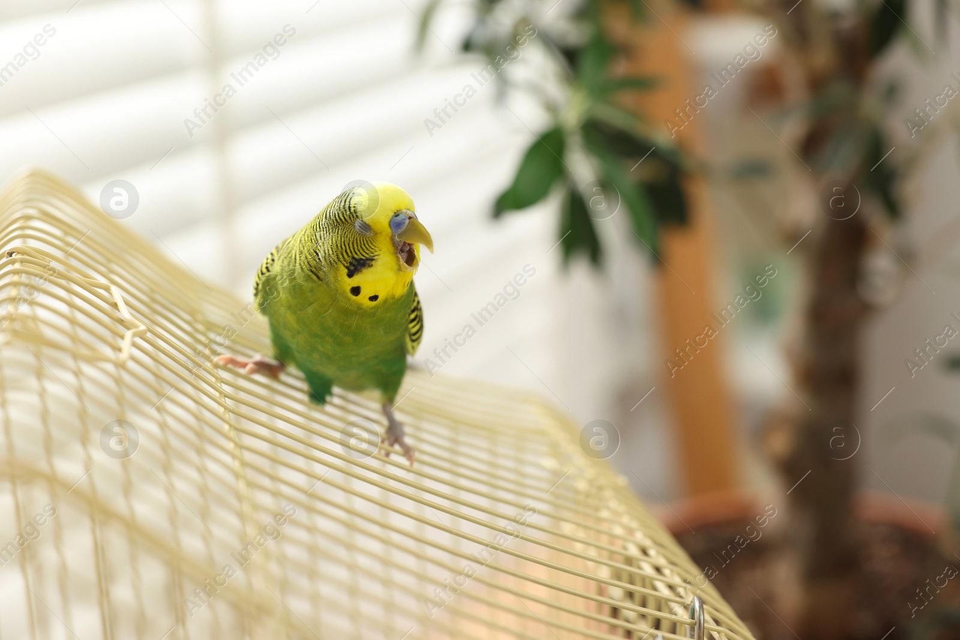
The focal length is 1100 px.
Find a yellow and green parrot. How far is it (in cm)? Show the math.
Position in the image: (347, 299)
Endpoints: (321, 403), (369, 184)
Size in the image = sqrt((369 - 321)^2 + (403 - 184)^2) = 224 px
Physical size: about 9.1 cm
Depth = focal length * physical size / size in the image = 1100 * 9.1 / 224 = 44.7 cm
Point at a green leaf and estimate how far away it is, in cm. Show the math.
Position in the image: (623, 185)
Endpoints: (587, 122), (656, 249)
Size in the image = sqrt((656 - 587)^2 + (249 - 122)^2) = 145 px
Physical size: about 8.6 cm
Depth = focal length * physical size / size in the image = 1100 * 8.6 / 145 = 65.2 cm
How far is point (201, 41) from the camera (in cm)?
71.6
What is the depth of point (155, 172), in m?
0.716
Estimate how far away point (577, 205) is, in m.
0.695
